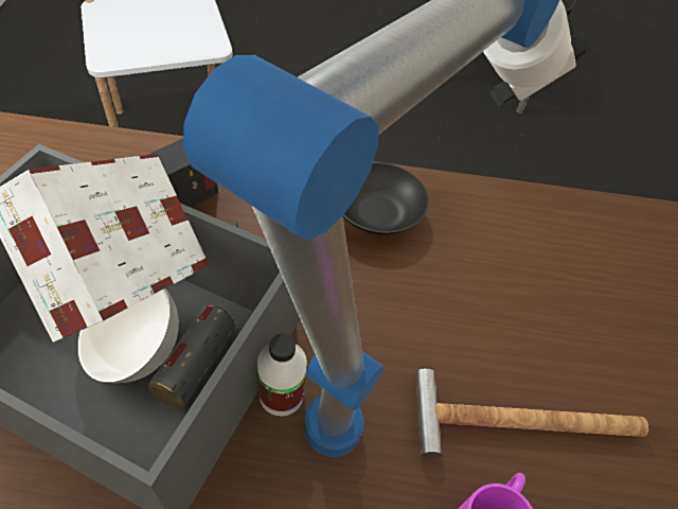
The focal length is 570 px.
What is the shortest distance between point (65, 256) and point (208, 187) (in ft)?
1.43

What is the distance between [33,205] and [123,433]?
32.9 centimetres

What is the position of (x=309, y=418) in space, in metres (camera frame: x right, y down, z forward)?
(-0.036, 0.201, 0.697)

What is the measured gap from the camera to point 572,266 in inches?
36.49

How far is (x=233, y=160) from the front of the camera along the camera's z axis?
0.22 meters

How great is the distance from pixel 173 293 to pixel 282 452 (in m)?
0.28

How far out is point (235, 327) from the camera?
0.77 meters

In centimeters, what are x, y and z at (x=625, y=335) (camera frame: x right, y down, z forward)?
(42.0, 11.9, 85.6)

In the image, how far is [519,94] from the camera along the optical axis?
572 mm

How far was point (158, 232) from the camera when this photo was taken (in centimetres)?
63.7

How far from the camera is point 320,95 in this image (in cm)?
22.0

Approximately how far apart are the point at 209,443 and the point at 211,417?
0.167 ft

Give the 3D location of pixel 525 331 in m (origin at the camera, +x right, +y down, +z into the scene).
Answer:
(0.272, 0.112, 0.844)

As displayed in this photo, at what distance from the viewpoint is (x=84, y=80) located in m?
2.33

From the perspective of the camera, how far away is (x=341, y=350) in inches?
17.70

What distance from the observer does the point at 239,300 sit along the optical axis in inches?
31.97
